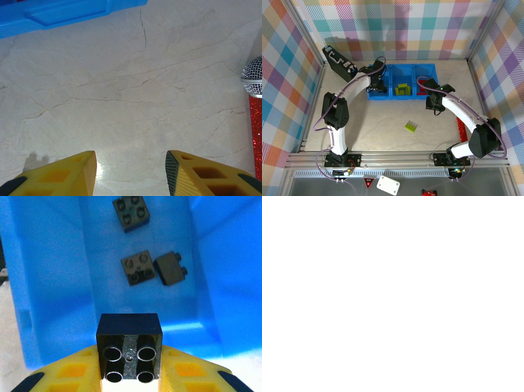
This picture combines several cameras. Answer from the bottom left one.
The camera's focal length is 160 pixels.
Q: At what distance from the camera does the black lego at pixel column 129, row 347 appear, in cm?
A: 8 cm or so.
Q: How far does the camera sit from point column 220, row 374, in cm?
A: Somewhere near 6 cm.
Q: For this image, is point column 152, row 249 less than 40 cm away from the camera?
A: yep
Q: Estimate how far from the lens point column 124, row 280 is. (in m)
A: Point column 124, row 280 sits about 0.20 m away.
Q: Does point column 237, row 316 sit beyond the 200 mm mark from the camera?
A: nope
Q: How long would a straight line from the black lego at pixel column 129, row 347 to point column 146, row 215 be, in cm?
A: The distance is about 15 cm.
